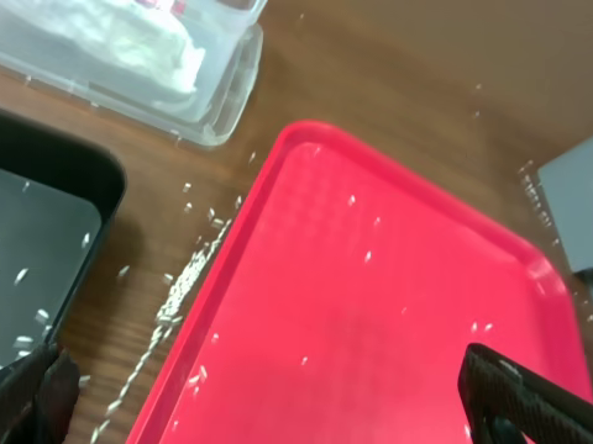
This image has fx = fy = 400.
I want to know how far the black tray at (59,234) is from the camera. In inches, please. 8
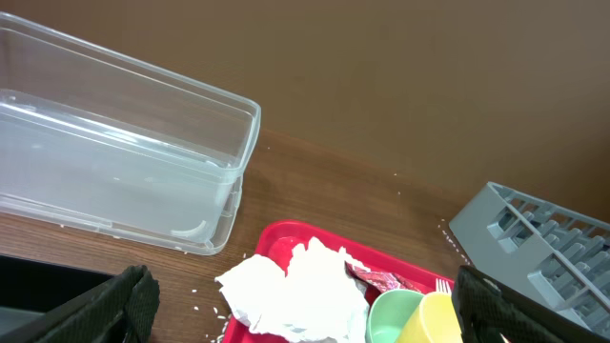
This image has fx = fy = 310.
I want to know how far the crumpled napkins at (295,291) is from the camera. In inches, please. 12
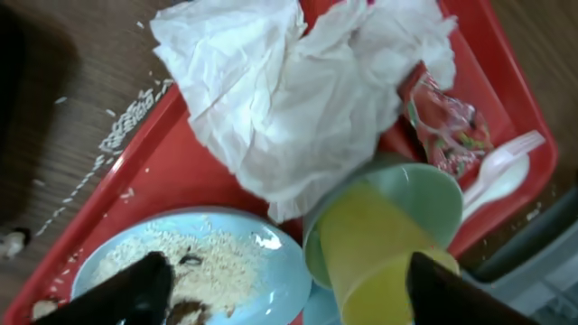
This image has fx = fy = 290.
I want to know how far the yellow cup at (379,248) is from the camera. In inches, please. 6
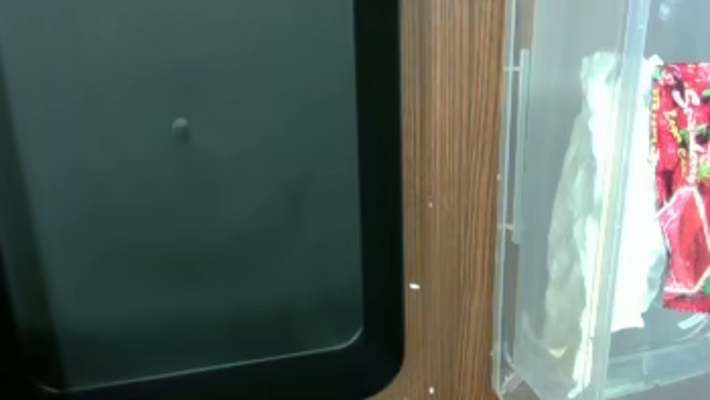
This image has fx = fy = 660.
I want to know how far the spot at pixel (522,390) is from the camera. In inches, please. 15
